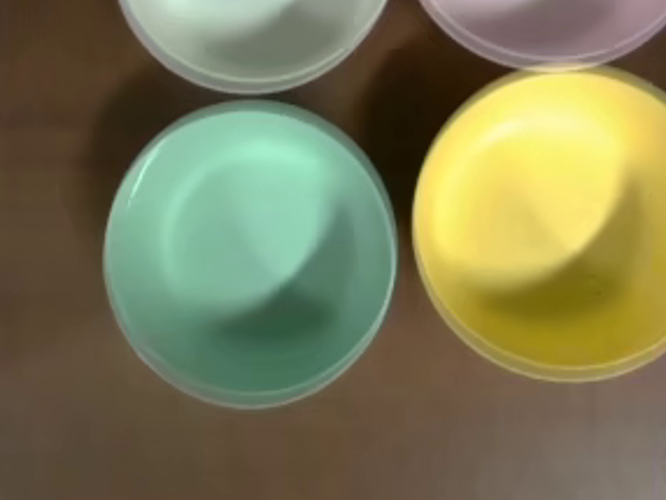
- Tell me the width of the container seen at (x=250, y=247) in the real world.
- It's about 0.121 m across.
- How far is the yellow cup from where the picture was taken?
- 0.337 m from the camera.
